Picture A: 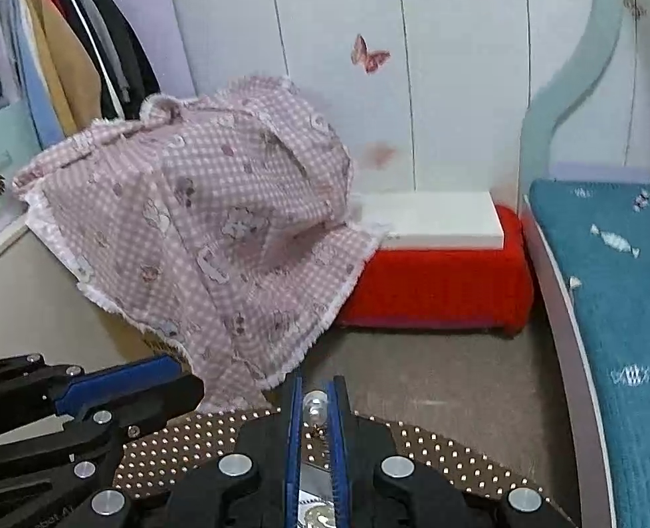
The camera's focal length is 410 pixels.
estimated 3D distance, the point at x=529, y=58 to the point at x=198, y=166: 105.1 cm
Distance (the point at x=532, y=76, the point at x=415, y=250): 69.8 cm
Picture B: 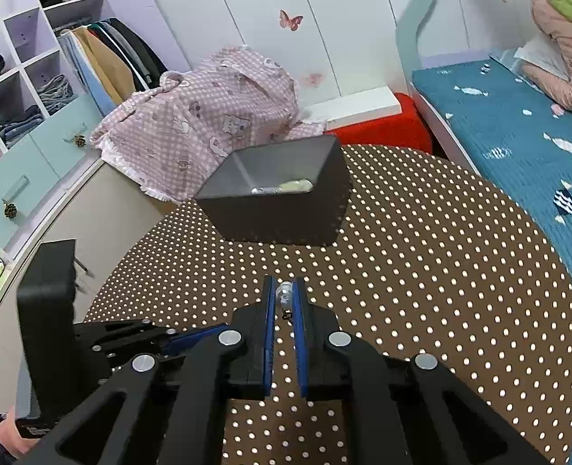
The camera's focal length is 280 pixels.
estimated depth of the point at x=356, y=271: 23.0 cm
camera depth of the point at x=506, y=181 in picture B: 53.3 cm
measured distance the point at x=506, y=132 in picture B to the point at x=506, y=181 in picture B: 26.9 cm
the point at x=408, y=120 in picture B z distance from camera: 108.0 cm
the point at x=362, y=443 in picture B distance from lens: 4.1 cm
